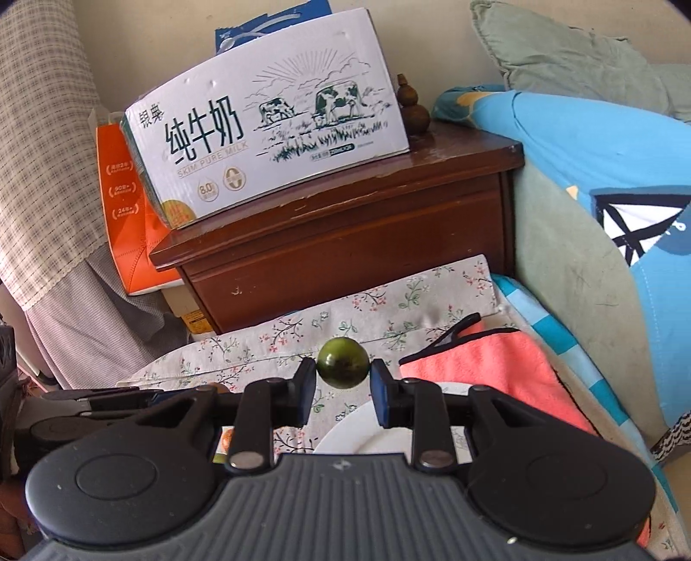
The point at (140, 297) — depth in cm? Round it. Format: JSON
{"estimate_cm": 54}
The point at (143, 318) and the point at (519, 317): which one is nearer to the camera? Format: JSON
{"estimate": "point at (519, 317)"}
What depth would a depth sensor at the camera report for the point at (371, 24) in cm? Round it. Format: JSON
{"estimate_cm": 29}
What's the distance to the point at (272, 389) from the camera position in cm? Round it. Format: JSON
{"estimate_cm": 10}
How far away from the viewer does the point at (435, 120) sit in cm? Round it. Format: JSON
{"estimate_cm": 56}
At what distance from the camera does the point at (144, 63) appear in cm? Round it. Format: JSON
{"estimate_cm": 53}
